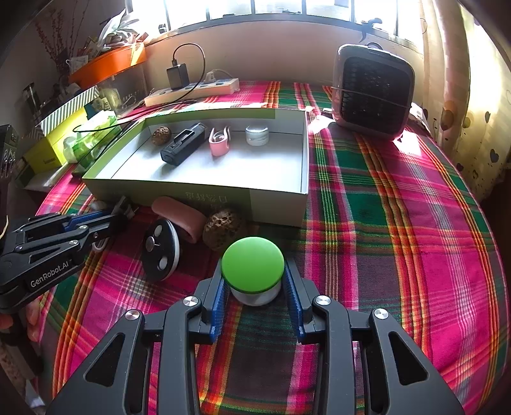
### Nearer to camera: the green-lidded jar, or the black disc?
the green-lidded jar

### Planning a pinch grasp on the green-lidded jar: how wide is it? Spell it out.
three centimetres

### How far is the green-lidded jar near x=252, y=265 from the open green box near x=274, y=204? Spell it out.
five centimetres

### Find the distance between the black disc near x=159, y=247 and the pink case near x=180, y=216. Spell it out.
three centimetres

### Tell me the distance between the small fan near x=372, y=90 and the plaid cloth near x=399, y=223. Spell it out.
seventeen centimetres

